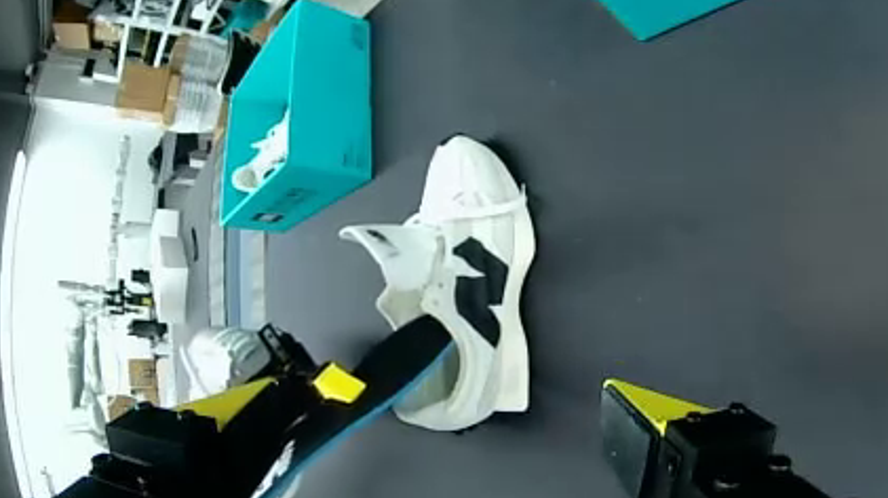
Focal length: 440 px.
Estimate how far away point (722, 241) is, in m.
0.286
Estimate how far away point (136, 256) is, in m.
3.428
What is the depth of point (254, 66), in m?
0.774
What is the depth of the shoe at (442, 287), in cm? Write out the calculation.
Physical span ≈ 14.7 cm
Edge pixels: (378, 308), (529, 261)
Span in the image = √((529 - 378)² + (308 - 261)²) = 158 px
Distance = focal length · physical span / span in the image = 440 · 14.7 / 158 = 40.9 cm
